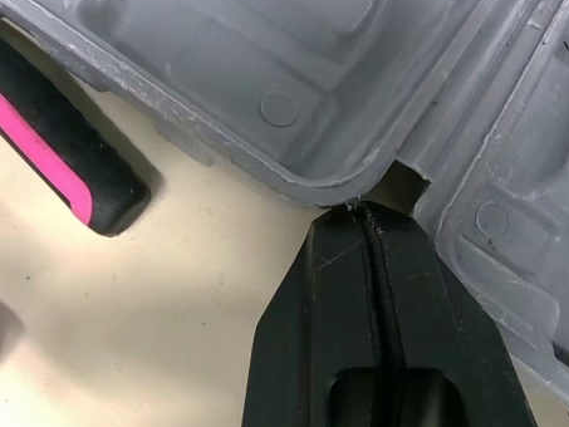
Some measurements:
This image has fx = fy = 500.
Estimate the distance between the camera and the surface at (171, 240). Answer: 9.9 cm
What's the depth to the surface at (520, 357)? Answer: 8.6 cm
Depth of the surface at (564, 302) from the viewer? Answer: 10.3 cm
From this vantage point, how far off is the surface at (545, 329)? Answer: 9.2 cm
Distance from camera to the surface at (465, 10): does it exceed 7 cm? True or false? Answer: true
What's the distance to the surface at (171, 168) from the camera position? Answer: 10.0 cm
